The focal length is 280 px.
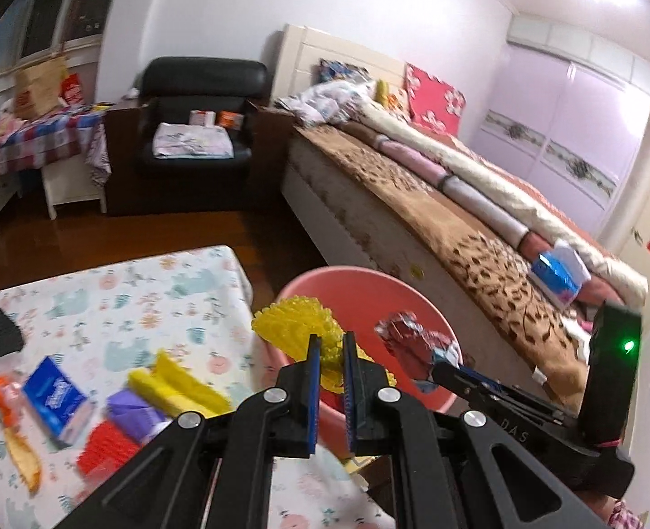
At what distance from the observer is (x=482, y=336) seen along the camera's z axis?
0.499 m

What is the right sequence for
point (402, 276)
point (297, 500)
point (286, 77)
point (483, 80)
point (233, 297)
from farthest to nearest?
point (483, 80)
point (286, 77)
point (402, 276)
point (233, 297)
point (297, 500)

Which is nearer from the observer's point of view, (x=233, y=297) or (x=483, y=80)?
(x=233, y=297)

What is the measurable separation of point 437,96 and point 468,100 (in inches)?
23.90

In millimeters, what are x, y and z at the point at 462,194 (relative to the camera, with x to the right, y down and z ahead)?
(436, -223, 792)

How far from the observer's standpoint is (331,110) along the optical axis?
1.267 metres

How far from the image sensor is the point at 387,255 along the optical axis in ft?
2.496

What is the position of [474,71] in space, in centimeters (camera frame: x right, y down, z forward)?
(151.4, -199.7, 204.6)

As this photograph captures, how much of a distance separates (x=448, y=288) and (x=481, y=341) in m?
0.143

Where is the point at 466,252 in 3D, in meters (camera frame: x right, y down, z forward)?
(0.319, -0.029, 0.572)

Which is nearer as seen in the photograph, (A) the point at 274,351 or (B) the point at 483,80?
(A) the point at 274,351

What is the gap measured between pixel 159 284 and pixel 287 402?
0.976ft

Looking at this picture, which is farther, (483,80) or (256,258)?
(483,80)

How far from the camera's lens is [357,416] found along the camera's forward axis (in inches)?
2.77

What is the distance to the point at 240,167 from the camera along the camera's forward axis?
1193mm

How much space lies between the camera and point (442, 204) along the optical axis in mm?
760

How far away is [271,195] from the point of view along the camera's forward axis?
1398mm

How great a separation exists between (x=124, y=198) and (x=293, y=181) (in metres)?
0.844

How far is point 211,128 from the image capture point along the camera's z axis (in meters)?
1.236

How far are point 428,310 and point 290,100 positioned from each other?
1407 millimetres

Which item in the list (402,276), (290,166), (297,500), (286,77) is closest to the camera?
(297,500)

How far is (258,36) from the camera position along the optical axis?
134.9 cm

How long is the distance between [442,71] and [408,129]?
5.371 ft
